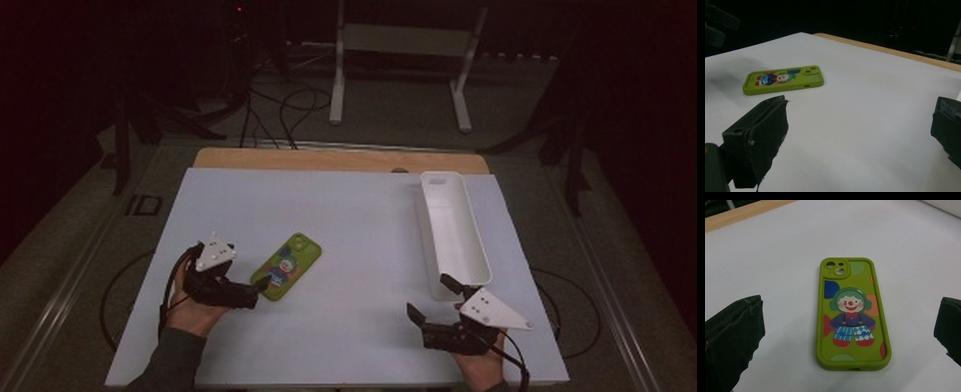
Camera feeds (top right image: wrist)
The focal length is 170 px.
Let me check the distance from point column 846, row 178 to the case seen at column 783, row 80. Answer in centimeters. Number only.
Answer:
22.8
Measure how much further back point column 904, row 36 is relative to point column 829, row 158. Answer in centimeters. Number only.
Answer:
170.5
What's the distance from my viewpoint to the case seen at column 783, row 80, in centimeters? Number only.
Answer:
34.6
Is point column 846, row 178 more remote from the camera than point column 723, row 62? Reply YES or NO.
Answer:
NO
